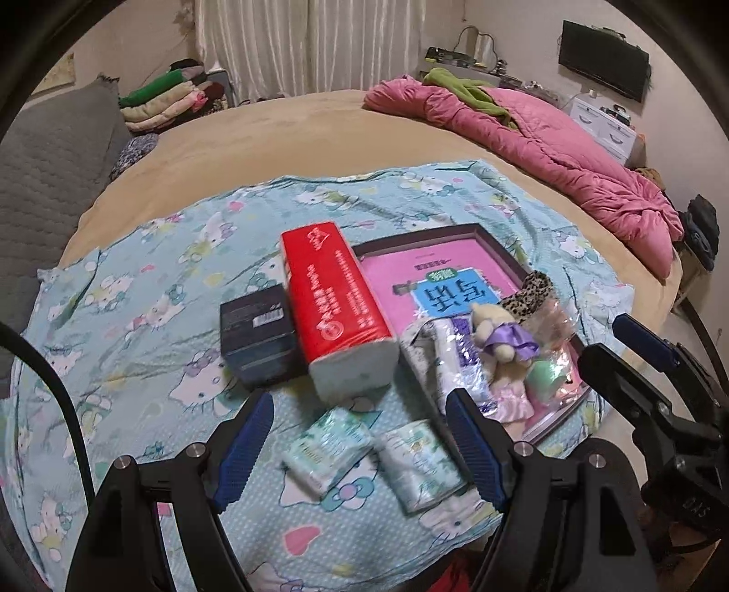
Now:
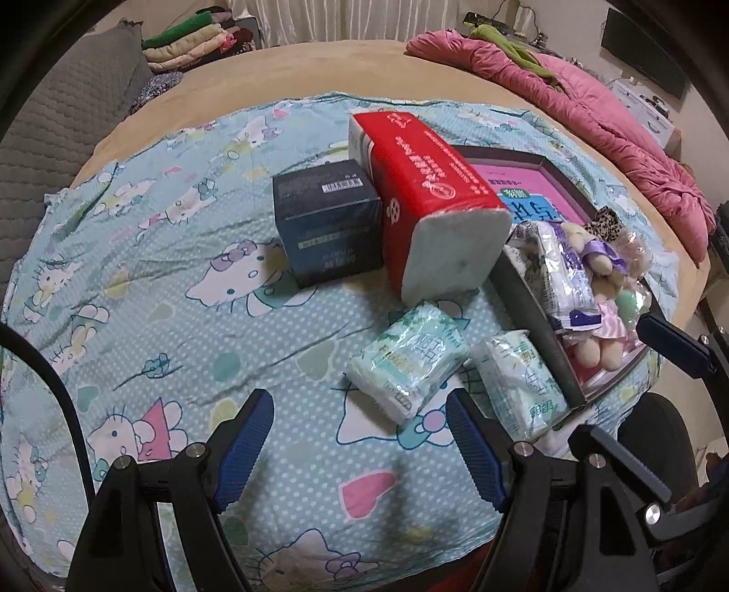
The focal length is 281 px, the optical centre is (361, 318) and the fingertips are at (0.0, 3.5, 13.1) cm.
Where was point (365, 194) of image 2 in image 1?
[283, 327]
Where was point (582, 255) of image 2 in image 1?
[486, 346]
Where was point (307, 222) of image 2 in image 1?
[243, 353]
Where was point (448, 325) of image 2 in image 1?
[352, 425]
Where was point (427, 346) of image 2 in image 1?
[333, 443]
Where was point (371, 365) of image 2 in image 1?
[294, 457]
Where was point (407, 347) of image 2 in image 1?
[319, 444]
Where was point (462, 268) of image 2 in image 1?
[366, 377]
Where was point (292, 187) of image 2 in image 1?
[233, 318]
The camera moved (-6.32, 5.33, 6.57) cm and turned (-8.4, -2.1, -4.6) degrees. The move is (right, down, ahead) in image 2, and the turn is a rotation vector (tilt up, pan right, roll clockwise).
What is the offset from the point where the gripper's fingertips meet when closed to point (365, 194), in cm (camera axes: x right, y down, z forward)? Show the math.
In image 1: (283, 327)
Lens distortion: too large to triangulate
Estimated depth ≈ 18.2 cm
Right of the camera ≈ 0.3 cm
Down from the camera ≈ -8.6 cm
From the fingertips = (right, down, depth) - fingertips = (0.3, -8.6, 18.2) - (0.0, 3.5, 13.1) = (0.3, -12.1, 5.1) cm
Between the fingers? no
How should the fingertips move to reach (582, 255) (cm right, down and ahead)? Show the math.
In image 1: (486, 346)
Lens distortion: too large to triangulate
Estimated depth ≈ 17.9 cm
Right of the camera ≈ 18.8 cm
Down from the camera ≈ -5.3 cm
From the fingertips = (right, down, depth) - fingertips = (18.8, -5.3, 17.9) - (0.0, 3.5, 13.1) = (18.8, -8.8, 4.8) cm
Between the fingers? no
